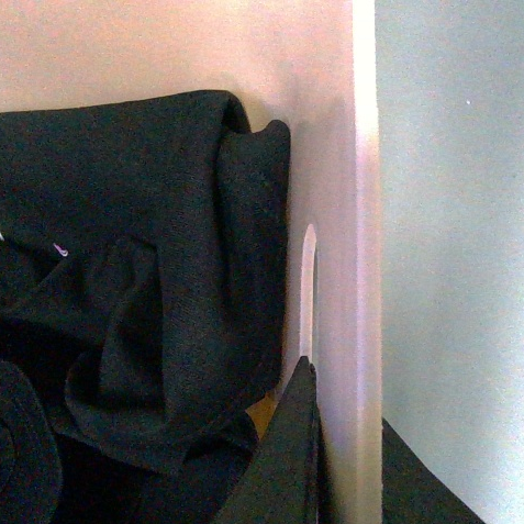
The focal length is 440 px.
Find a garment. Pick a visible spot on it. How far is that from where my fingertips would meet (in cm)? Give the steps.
Where the fingertips would meet: pixel (303, 367), depth ≈ 10.0 cm
Garment: pixel (101, 244), depth ≈ 21.0 cm
Forward = object depth − fingertip depth = 21.0 − 10.0 = 11.0 cm
Right of the fingertips ≈ -8.9 cm
Down from the fingertips ≈ -3.4 cm
Distance = √(forward² + right² + down²) = √(11.0² + (-8.9)² + (-3.4)²) = 14.6 cm
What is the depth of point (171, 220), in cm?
14.3
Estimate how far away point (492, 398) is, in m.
0.332
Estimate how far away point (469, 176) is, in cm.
35.9
